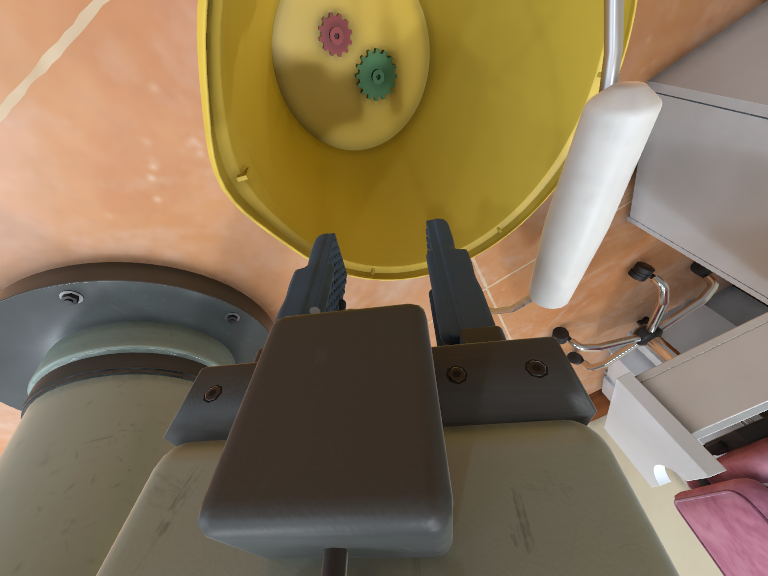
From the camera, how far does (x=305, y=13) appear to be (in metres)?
0.328

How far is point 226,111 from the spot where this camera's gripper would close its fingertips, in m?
0.125

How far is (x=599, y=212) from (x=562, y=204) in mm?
11

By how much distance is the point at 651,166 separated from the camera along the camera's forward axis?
0.600m

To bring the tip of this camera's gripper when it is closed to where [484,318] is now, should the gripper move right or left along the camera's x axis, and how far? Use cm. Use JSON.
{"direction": "right", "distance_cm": 3.2}

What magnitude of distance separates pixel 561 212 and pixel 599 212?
0.036ft

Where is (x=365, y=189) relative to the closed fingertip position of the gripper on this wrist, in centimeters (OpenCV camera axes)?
(-2.4, -10.6, 22.0)

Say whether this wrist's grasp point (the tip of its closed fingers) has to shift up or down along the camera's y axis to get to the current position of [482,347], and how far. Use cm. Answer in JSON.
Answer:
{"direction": "down", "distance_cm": 3.6}

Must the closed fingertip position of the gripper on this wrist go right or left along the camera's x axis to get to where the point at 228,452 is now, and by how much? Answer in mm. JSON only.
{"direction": "left", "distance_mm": 21}

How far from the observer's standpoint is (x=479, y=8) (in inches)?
10.99

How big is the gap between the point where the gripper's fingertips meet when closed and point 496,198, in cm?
20.0

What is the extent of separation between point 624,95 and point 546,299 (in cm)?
7.9

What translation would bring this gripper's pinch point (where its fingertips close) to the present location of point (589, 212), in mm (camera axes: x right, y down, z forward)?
(68, -4, -61)

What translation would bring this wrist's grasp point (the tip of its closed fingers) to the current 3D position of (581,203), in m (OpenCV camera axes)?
(0.065, -0.007, -0.061)

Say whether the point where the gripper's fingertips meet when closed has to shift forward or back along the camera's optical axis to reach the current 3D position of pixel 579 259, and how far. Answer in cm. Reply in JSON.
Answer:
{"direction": "back", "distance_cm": 4.6}

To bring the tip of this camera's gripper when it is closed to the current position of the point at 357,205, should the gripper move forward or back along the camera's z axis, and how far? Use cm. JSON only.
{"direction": "forward", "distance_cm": 19.0}

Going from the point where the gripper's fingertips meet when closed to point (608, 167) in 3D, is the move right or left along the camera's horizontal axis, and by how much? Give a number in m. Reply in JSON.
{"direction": "right", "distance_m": 0.066}

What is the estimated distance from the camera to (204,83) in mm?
148

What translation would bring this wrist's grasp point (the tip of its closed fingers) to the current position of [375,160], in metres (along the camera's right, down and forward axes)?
(-0.012, -0.166, 0.269)

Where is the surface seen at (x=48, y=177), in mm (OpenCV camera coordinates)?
(-421, -139, 365)
